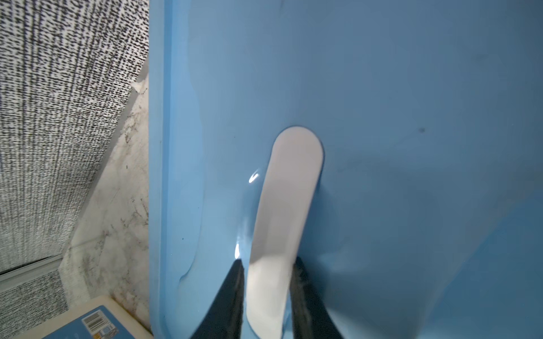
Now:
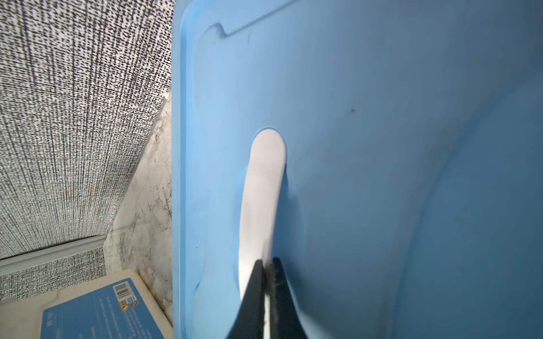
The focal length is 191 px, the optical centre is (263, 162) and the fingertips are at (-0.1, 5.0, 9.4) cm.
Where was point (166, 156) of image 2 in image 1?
[143, 161]
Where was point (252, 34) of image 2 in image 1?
out of view
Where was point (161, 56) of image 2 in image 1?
[127, 36]
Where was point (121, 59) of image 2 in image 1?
[70, 38]
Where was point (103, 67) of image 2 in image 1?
[43, 48]
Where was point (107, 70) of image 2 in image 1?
[50, 52]
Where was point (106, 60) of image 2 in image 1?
[48, 39]
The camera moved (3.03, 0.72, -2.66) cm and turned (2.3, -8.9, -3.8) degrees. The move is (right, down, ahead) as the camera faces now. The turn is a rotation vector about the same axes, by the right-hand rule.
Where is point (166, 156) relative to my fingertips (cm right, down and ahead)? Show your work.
In image 1: (143, 161)
Lens distortion: small
Corrected for the turn = (143, 161) rotated by (-2.3, 8.9, 3.8) degrees = (181, 162)
Disparity in x = 181 - 166 = 15 px
Pixels from centre = 181 - 263 = -82 px
Depth = (focal length * move right - pixels from centre * move ahead) / disparity = (191 * 3.03 - (-82) * (-2.66)) / 15 = (578.73 - 218.12) / 15 = 360.61 / 15 = 24.0 cm
Right of the camera = (x - centre x) * depth / focal length = (166 - 263) * 24.0 / 191 = -12.2 cm
Down from the camera = (y - centre y) * depth / focal length = (156 - 162) * 24.0 / 191 = -0.8 cm
From the fingertips = (right, down, depth) - fingertips = (-12.2, -0.8, 24.0) - (-0.1, 5.0, 9.4) = (-12.1, -5.8, 14.6) cm
Would the fingertips close on that exact spot? no
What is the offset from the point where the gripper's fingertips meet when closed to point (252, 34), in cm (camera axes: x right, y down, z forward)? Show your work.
In image 1: out of view, so can't triangulate
Estimated depth ≈ 10.3 cm
Right of the camera ≈ -0.6 cm
Down from the camera ≈ -6.5 cm
From the fingertips = (right, down, depth) - fingertips = (-0.6, -6.5, 10.3) - (-0.1, 5.0, 9.4) = (-0.5, -11.5, 0.9) cm
Would the fingertips close on that exact spot? no
